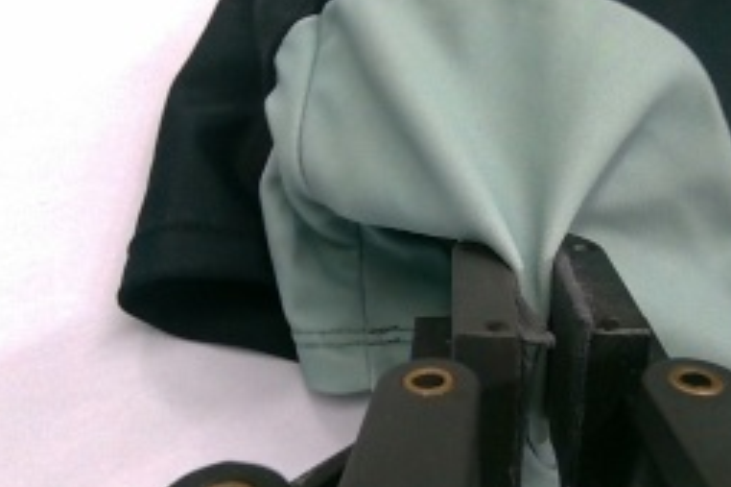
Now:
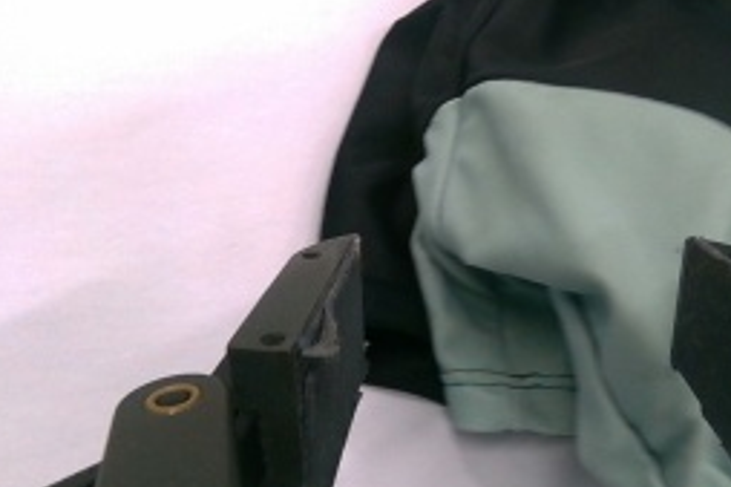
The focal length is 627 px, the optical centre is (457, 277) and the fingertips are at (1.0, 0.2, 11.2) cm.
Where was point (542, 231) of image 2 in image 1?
[415, 171]
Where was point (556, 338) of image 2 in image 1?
[416, 285]
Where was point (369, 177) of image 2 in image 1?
[206, 120]
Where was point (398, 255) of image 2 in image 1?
[240, 201]
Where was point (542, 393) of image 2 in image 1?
[400, 348]
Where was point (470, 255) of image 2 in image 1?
[338, 204]
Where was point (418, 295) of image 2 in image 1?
[265, 245]
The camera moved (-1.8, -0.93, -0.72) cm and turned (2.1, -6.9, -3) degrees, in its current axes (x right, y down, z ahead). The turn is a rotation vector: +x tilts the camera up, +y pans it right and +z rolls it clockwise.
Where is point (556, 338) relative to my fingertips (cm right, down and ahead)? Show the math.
Same point in image 1: (416, 285)
Lens distortion: small
Without the rotation = (416, 285) rotated by (-2.1, 6.9, 3) degrees = (491, 308)
Parallax in x = 491 − 556 = -65 px
Pixels from centre = 491 − 457 = 34 px
Depth = (focal length × move right − pixels from centre × move ahead) ÷ parallax = (627 × (-1.8) − 34 × (-0.72)) ÷ (-65) = (-1128.6 − (-24.48)) ÷ (-65) = -1104.12 ÷ (-65) = 17.0 cm
Right of the camera = (x − centre x) × depth ÷ focal length = (556 − 457) × 17.0 ÷ 627 = 2.7 cm
Down from the camera = (y − centre y) × depth ÷ focal length = (338 − 277) × 17.0 ÷ 627 = 1.7 cm
Offset = (right, down, depth) − fingertips = (2.7, 1.7, 17.0) − (1.0, 0.2, 11.2) = (1.7, 1.5, 5.8) cm
Would closing now pinch that exact spot? no
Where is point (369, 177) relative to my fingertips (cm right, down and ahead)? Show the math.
Same point in image 1: (206, 120)
Lens distortion: small
Without the rotation = (206, 120) rotated by (-2.1, 6.9, 3) degrees = (299, 139)
Parallax in x = 299 − 369 = -70 px
Pixels from centre = 299 − 457 = -158 px
Depth = (focal length × move right − pixels from centre × move ahead) ÷ parallax = (627 × (-1.8) − (-158) × (-0.72)) ÷ (-70) = (-1128.6 − 113.76) ÷ (-70) = -1242.36 ÷ (-70) = 17.7 cm
Right of the camera = (x − centre x) × depth ÷ focal length = (369 − 457) × 17.7 ÷ 627 = -2.5 cm
Down from the camera = (y − centre y) × depth ÷ focal length = (177 − 277) × 17.7 ÷ 627 = -2.8 cm
Offset = (right, down, depth) − fingertips = (-2.5, -2.8, 17.7) − (1.0, 0.2, 11.2) = (-3.5, -3.0, 6.5) cm
Would closing now pinch that exact spot? no
